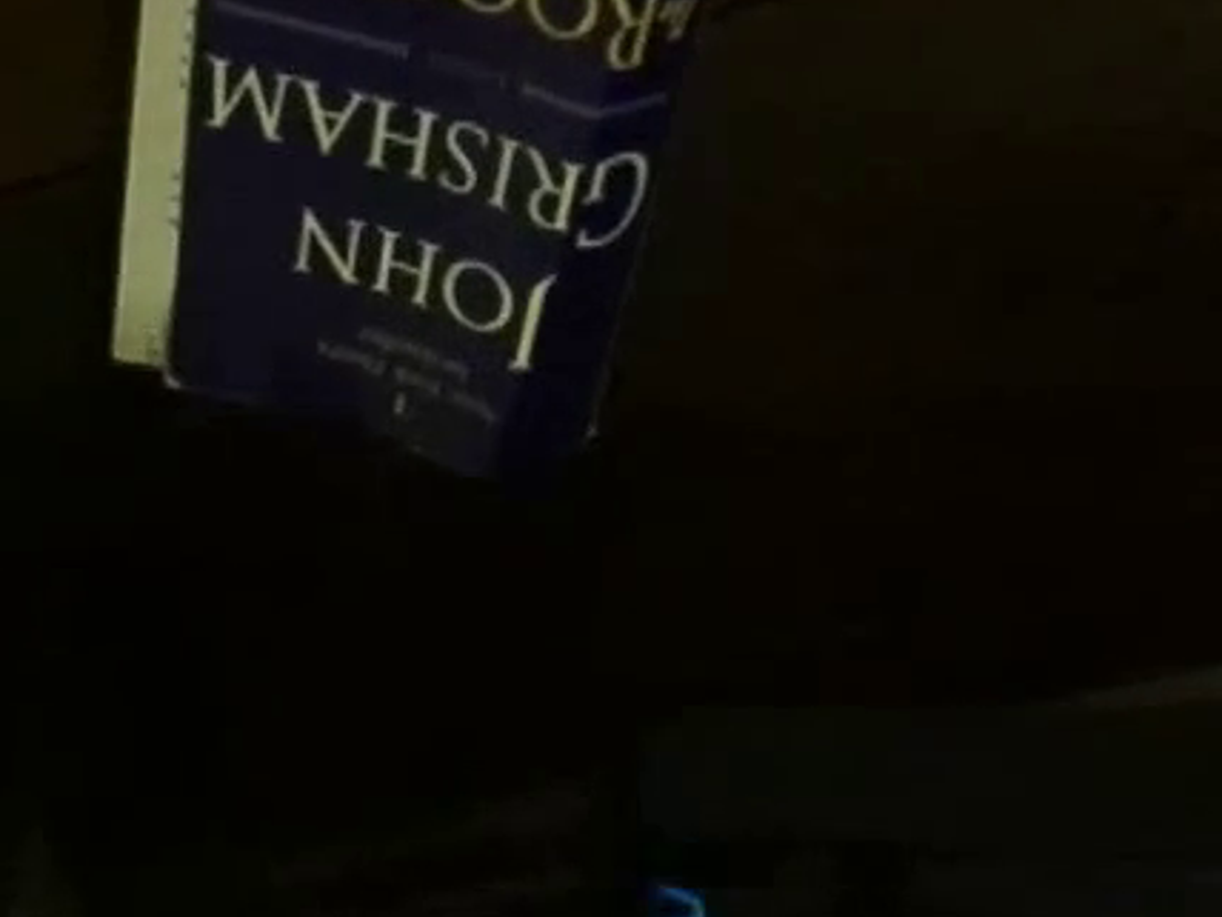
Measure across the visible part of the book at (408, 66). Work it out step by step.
Physical size: about 10.1 cm
Opposite edges: (142, 42), (676, 91)
Size in the image = sqrt((676 - 142)^2 + (91 - 42)^2) = 536 px
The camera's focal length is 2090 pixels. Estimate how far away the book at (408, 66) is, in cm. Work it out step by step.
Depth = focal length * physical size / size in the image = 2090 * 10.1 / 536 = 39.4 cm
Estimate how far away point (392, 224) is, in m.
0.406
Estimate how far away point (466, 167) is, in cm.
39.5
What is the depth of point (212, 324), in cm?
42.7
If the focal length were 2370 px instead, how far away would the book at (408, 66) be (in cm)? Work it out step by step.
Depth = focal length * physical size / size in the image = 2370 * 10.1 / 536 = 44.7 cm
